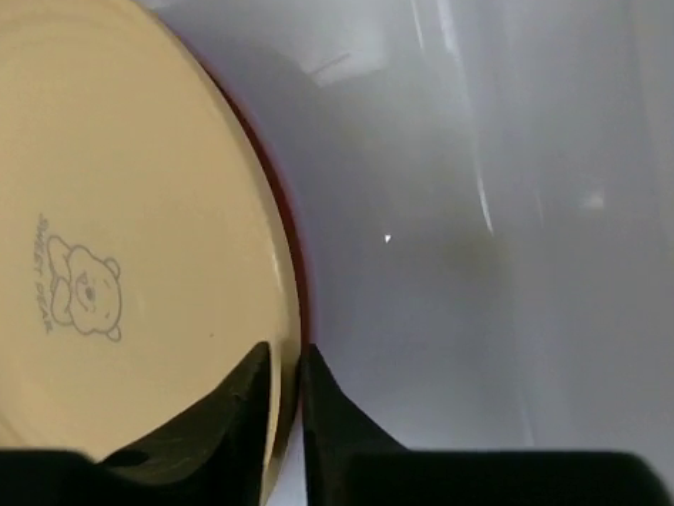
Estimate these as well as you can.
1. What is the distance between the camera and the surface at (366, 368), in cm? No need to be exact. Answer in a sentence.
The surface at (366, 368) sits 18 cm from the camera.
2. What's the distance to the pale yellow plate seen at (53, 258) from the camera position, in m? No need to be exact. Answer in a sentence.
From where the picture was taken, the pale yellow plate seen at (53, 258) is about 0.19 m away.
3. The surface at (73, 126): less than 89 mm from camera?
no
